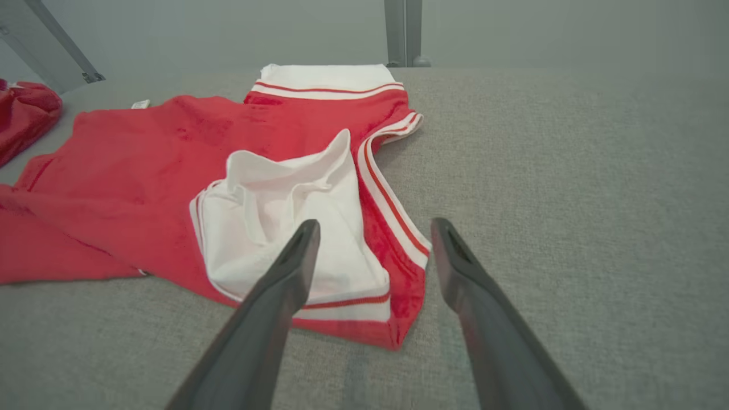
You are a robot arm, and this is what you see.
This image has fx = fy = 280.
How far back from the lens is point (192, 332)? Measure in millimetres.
I'd estimate 171 millimeters.
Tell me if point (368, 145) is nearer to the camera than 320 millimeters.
yes
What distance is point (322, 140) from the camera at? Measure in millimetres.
Maybe 240 millimeters.
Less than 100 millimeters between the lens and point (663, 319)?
no
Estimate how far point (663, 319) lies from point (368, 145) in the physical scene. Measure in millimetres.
They're about 201 millimeters apart.
